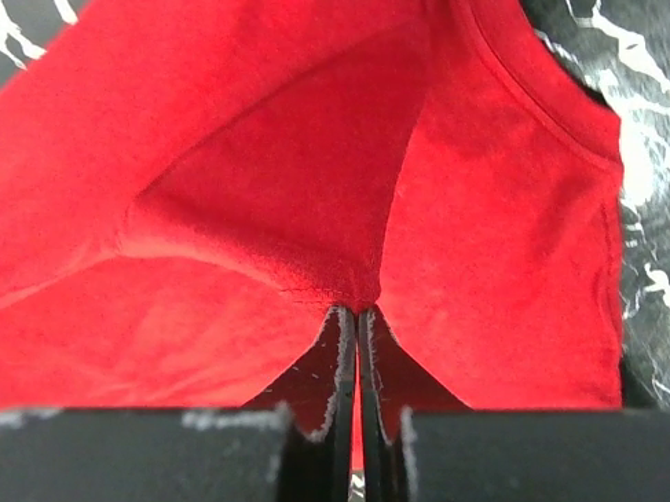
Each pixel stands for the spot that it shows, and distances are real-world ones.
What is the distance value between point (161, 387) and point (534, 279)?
0.319 m

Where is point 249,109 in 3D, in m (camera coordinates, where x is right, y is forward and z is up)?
(-0.043, 0.274, 0.072)

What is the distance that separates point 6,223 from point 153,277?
0.319 ft

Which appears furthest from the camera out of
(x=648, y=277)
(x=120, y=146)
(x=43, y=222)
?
(x=43, y=222)

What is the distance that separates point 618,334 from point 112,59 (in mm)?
312

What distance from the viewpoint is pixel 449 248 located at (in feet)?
0.982

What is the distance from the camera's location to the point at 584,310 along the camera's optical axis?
28.8 cm

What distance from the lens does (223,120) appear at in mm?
282

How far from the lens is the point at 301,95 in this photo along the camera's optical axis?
25.5 cm

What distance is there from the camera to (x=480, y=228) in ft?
0.937

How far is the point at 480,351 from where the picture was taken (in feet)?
1.087

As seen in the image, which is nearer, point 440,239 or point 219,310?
point 440,239

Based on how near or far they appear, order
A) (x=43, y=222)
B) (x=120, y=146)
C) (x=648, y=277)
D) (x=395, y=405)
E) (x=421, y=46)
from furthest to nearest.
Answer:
(x=43, y=222), (x=120, y=146), (x=648, y=277), (x=421, y=46), (x=395, y=405)

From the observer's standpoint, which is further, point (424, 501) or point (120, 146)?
point (120, 146)

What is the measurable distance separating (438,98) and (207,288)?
0.692 ft

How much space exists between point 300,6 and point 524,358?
233mm

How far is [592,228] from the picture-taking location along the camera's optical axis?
0.263m

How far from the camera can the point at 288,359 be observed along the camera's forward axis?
0.393 m

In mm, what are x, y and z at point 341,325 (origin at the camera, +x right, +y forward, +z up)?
(2, 122, -17)

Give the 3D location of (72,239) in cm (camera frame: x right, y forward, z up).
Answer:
(-16.7, 35.1, 0.7)

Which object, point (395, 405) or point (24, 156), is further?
point (24, 156)

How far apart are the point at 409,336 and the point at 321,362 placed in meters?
0.253

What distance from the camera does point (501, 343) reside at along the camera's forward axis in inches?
12.69
